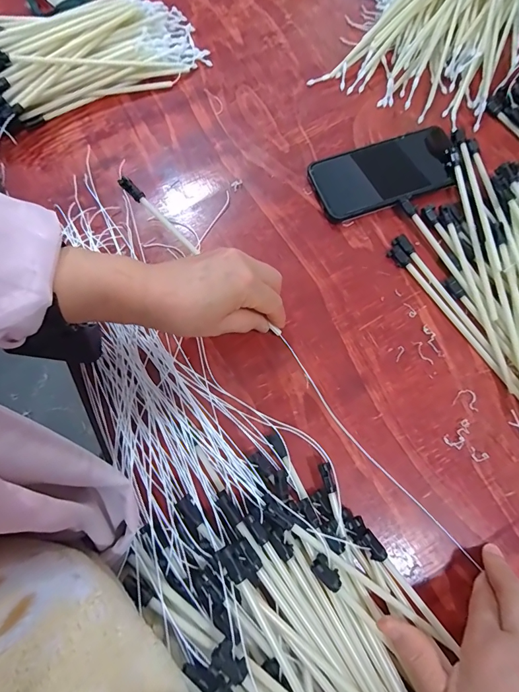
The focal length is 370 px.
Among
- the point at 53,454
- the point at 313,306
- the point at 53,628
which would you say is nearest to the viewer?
the point at 53,628

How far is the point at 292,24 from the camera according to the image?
0.497 metres

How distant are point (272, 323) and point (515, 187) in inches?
11.02

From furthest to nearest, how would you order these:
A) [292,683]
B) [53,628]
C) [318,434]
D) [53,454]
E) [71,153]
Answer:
[71,153], [318,434], [292,683], [53,454], [53,628]

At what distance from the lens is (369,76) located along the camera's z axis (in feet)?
1.525

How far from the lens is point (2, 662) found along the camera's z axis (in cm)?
14.5

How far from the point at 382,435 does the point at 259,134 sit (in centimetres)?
36.4

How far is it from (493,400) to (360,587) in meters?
0.205

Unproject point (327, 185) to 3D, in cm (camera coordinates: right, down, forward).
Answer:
(7.4, -17.5, 41.0)

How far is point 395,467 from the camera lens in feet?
1.086

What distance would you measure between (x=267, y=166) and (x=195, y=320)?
24.1 centimetres

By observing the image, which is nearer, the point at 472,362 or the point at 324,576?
the point at 324,576

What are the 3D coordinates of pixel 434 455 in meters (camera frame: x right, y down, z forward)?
(0.157, 0.098, 0.334)

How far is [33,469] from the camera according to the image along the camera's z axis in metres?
0.191

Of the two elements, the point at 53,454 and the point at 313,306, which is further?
the point at 313,306

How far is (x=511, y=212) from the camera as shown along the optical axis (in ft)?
1.224

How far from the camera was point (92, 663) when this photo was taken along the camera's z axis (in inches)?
6.61

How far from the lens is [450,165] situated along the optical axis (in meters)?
0.412

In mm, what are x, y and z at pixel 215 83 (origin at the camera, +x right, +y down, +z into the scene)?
(-55, -327, 466)

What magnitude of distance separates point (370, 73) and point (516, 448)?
1.509ft

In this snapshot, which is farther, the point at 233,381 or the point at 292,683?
the point at 233,381

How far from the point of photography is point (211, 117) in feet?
1.468

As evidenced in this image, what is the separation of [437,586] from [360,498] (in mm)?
88
